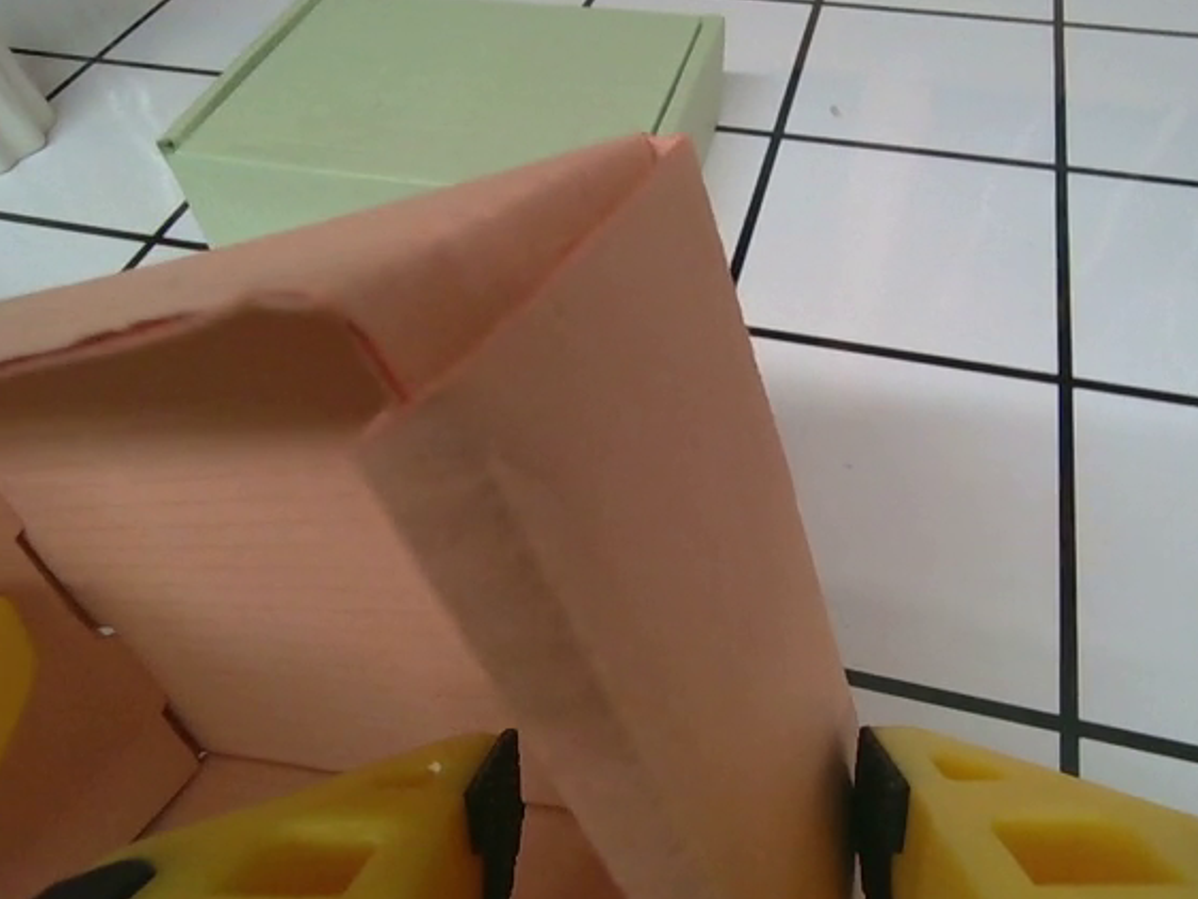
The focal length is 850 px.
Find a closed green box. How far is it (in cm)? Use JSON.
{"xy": [455, 94], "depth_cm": 26.1}
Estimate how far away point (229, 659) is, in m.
0.159
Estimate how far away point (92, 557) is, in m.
0.148
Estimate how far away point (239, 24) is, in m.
0.375
